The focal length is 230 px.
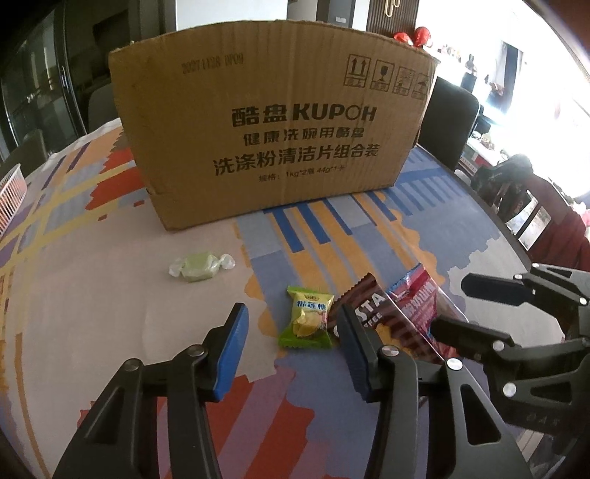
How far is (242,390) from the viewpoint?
0.113 metres

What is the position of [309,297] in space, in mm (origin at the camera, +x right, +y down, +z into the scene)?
(10, 29, 140)

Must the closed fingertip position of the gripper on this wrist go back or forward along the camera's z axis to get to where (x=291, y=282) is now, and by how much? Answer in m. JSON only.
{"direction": "forward", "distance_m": 0.027}

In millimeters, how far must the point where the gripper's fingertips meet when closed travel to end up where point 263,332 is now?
25

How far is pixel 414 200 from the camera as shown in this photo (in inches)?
8.70

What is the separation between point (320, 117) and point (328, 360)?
15.7cm

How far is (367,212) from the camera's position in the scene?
204 mm

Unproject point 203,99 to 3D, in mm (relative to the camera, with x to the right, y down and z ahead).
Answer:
(-49, -83, 98)

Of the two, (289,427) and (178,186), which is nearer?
(289,427)

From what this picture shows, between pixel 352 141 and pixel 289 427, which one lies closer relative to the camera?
pixel 289 427

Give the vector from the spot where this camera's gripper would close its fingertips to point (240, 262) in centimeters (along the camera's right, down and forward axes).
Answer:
(-3.8, -2.6, 3.4)

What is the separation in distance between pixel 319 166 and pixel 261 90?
79 mm

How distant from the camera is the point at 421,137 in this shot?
0.550m

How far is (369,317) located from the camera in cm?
12.9

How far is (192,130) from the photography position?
0.111 meters

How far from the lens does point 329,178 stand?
0.608 feet

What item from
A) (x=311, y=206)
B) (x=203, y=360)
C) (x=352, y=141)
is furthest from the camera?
(x=311, y=206)

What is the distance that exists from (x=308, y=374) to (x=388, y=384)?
0.231 ft

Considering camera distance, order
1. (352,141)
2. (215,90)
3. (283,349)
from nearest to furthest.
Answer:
(215,90) < (283,349) < (352,141)

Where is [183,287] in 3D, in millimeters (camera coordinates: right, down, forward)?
(-79, 26, 149)

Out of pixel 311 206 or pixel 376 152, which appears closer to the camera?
pixel 376 152

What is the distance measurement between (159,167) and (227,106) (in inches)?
2.31

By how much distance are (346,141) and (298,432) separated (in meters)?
0.199

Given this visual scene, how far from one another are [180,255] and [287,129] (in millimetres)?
123

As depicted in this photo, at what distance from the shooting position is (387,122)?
148 mm

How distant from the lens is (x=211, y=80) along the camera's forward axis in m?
0.090

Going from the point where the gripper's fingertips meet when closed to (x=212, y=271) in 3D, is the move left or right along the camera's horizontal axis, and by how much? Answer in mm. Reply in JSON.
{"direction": "left", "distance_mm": 56}
